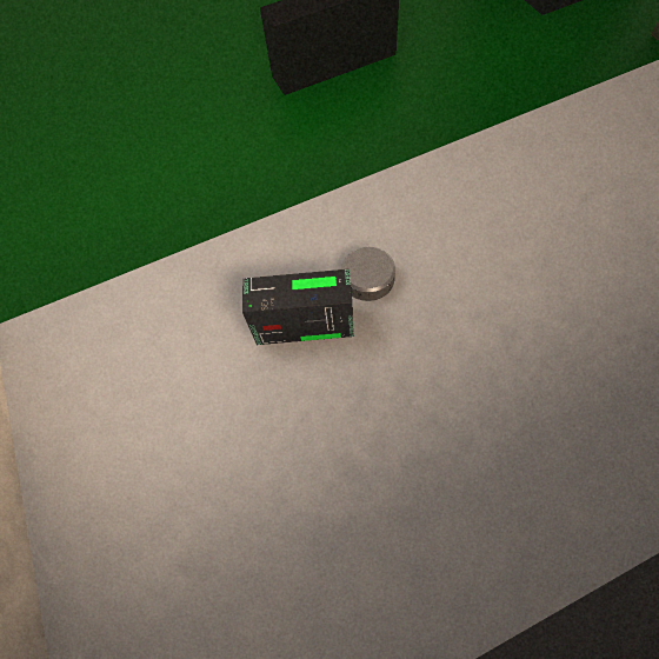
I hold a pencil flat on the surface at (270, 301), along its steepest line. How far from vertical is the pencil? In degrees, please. ~90 deg.
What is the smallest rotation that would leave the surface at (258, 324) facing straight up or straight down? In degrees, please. ~90 deg.
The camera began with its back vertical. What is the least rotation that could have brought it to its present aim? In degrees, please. ~62 deg.
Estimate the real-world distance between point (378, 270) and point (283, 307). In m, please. ~0.182 m.
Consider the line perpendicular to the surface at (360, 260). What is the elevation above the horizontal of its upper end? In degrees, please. ~90 deg.
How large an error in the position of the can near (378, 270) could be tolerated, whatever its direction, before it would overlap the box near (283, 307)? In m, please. ~0.013 m.
